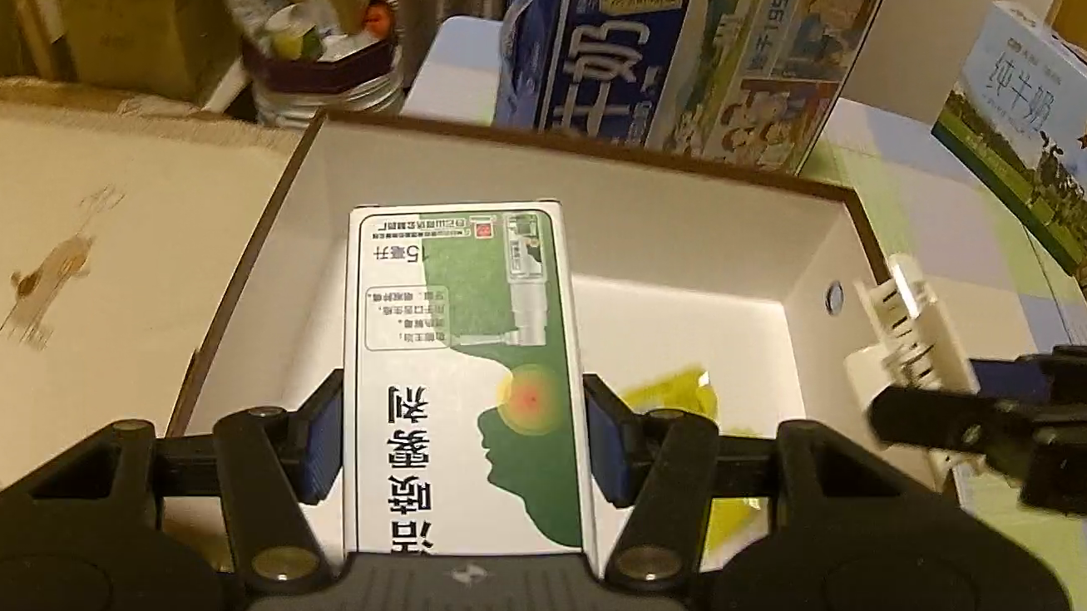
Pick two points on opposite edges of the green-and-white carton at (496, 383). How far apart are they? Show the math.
Physical size ≈ 5.3 cm
Endpoints: (344, 387), (580, 381)
Apparent size = √((580 - 344)² + (387 - 381)²) = 236 px
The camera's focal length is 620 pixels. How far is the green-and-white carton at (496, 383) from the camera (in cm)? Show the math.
Distance = focal length · physical size / apparent size = 620 · 5.3 / 236 = 13.9 cm
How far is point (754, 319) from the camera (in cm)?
41.4
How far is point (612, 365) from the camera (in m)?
0.383
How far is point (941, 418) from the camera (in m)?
0.136
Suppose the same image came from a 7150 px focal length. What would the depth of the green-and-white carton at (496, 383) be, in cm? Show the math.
Distance = focal length · physical size / apparent size = 7150 · 5.3 / 236 = 160.6 cm
